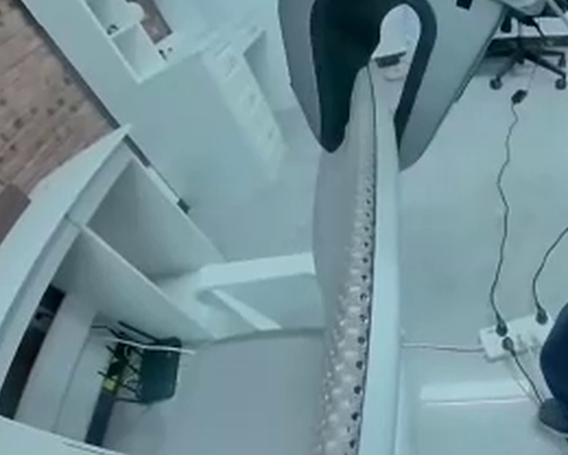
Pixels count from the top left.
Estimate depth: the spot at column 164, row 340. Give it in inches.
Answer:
51.1 in
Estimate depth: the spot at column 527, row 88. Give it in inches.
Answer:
64.0 in
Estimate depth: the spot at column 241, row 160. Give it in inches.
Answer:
68.8 in
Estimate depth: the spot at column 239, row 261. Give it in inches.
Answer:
58.1 in
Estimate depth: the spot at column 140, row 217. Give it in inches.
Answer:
48.5 in
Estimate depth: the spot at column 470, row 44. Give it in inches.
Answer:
5.2 in
